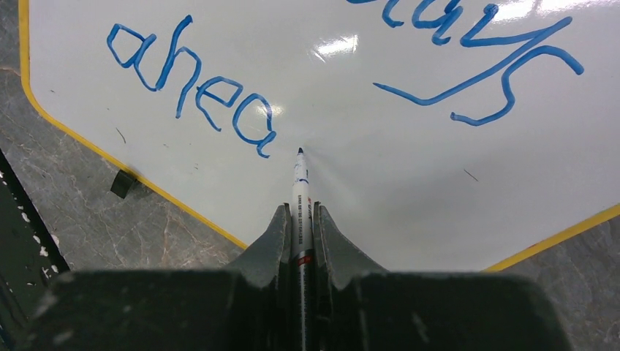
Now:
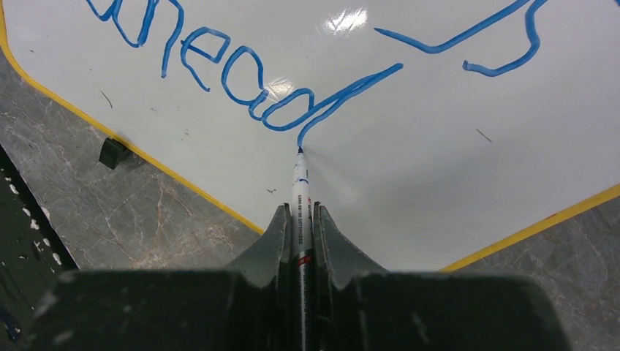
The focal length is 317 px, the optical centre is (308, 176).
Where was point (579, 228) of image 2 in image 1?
[563, 252]
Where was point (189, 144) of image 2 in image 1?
[198, 177]
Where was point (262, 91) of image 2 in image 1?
[270, 133]
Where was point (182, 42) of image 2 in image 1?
[198, 88]
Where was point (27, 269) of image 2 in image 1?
[34, 296]
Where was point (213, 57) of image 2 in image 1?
[226, 102]
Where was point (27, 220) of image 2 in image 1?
[37, 247]
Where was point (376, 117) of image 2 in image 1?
[374, 157]
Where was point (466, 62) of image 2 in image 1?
[453, 113]
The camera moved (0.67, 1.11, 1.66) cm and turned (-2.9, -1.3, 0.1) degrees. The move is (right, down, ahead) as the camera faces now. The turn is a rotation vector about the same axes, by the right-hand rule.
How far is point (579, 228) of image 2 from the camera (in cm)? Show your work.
Match in image 1: (563, 252)
Lens distortion: small
Corrected for the turn = (563, 252) rotated by (2.9, 1.3, -0.1) degrees = (572, 236)
Parallax in y = 236 − 228 = 8 px, too small to triangulate
Depth ≈ 32.9 cm
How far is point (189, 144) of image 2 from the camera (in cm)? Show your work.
Match in image 1: (198, 177)
Lens distortion: small
Corrected for the turn = (198, 177) rotated by (2.9, 1.3, -0.1) degrees = (206, 161)
Parallax in x = 206 − 189 = 17 px
Pixels from centre = 206 − 308 = -102 px
Depth = (focal length × move right − pixels from centre × move ahead) / parallax = (317 × 0.67 − (-102) × 1.66) / 17 = (212.39 − (-169.32)) / 17 = 381.71 / 17 = 22.5 cm
